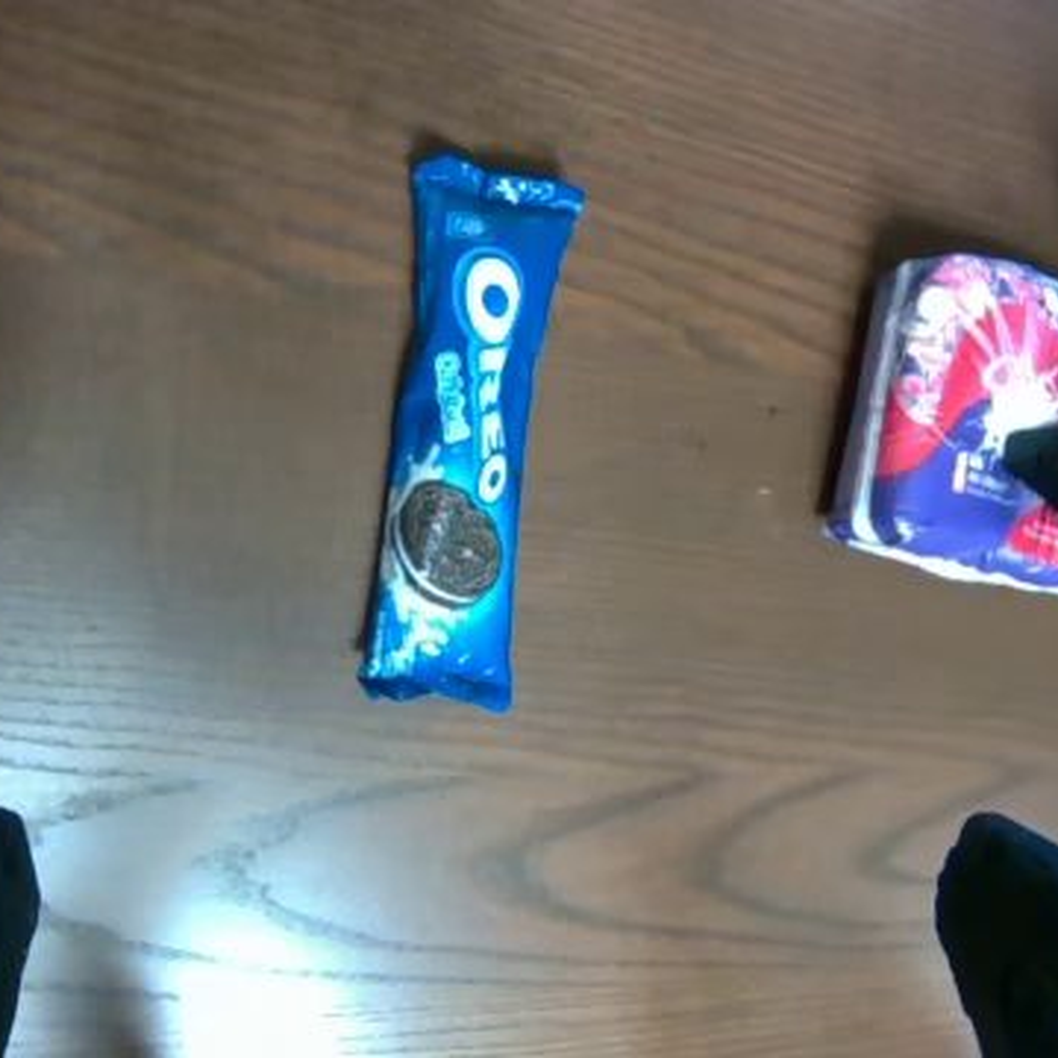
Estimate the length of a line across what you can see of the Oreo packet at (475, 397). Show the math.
Physical span ≈ 19.2 cm
Edge pixels: (443, 692), (500, 175)
Span in the image = sqrt((500 - 443)^2 + (692 - 175)^2) = 520 px
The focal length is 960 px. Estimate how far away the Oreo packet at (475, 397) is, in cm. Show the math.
Depth = focal length * physical span / span in the image = 960 * 19.2 / 520 = 35.4 cm
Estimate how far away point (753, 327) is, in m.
0.410
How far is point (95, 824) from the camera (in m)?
0.343
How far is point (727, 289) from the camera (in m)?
0.404
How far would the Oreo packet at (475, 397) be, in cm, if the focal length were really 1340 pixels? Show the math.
Depth = focal length * physical span / span in the image = 1340 * 19.2 / 520 = 49.5 cm
